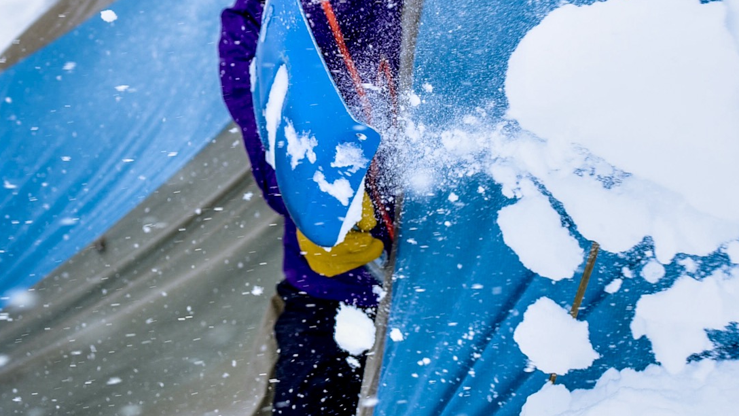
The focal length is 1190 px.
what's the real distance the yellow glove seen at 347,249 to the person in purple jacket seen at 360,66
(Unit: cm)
A string stretched from the yellow glove seen at 347,249 to the person in purple jacket seen at 360,66 would measure 34 cm.
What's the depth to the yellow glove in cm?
Seen from the camera, the yellow glove lies at a depth of 218 cm.
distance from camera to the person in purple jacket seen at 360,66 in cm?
The person in purple jacket seen at 360,66 lies at roughly 213 cm from the camera.
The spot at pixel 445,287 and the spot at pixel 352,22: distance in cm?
Measured point to point, the spot at pixel 445,287 and the spot at pixel 352,22 are 50 cm apart.
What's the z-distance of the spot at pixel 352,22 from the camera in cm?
The range from the camera to the spot at pixel 352,22 is 213 cm.
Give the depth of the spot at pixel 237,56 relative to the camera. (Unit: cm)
The photo places the spot at pixel 237,56 at a depth of 218 cm.
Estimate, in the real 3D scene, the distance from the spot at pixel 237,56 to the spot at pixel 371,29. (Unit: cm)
distance from the spot at pixel 237,56 to the spot at pixel 371,29 is roughly 25 cm
